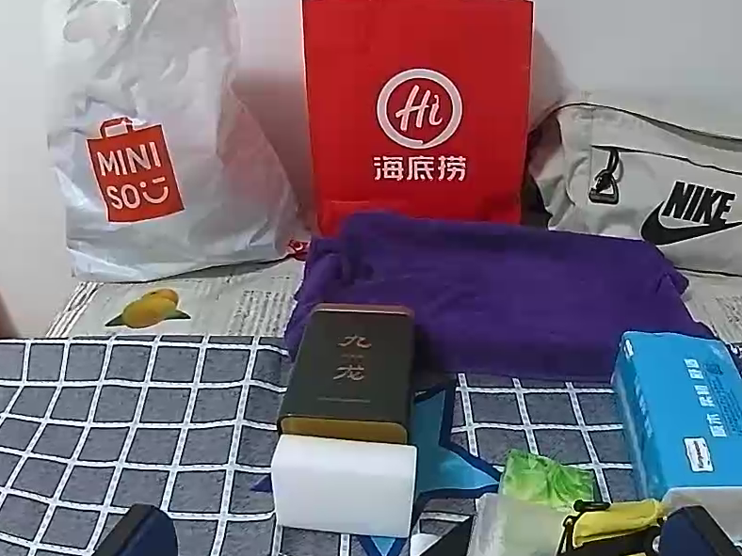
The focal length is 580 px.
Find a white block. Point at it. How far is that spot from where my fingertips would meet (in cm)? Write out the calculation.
Where the fingertips would meet: at (418, 496), depth ≈ 13.1 cm
White block: at (346, 478), depth ≈ 31.1 cm
Ahead = object depth - fingertip depth = 31.1 - 13.1 = 18.0 cm
Right of the fingertips ≈ -4.0 cm
Down from the fingertips ≈ 3.8 cm
Total distance = √(ahead² + right² + down²) = √(18.0² + (-4.0)² + 3.8²) = 18.8 cm
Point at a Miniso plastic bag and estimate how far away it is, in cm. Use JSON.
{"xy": [148, 115], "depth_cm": 43.9}
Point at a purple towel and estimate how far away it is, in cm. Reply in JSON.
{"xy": [487, 293], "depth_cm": 55.4}
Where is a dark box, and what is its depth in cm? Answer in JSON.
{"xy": [350, 374], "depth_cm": 36.2}
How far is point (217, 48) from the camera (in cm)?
44.2
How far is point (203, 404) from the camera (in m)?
0.412
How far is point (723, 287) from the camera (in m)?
0.597
